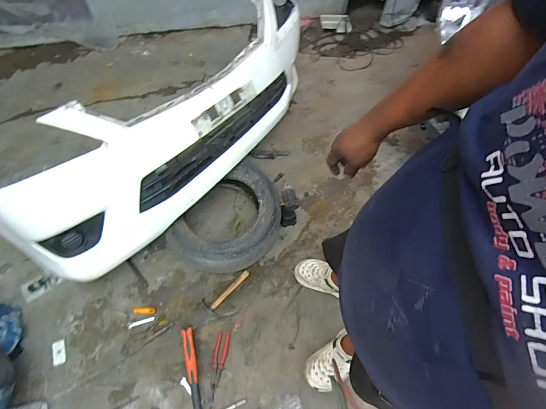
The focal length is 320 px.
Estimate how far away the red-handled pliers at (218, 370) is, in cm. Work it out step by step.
Edges: (223, 333), (212, 401)
Actual size parallel to the image plane ≈ 26.6 cm
Apparent size = √((223 − 212)² + (401 − 333)²) = 69 px
Depth = focal length × actual size / apparent size = 320 × 26.6 / 69 = 123.4 cm
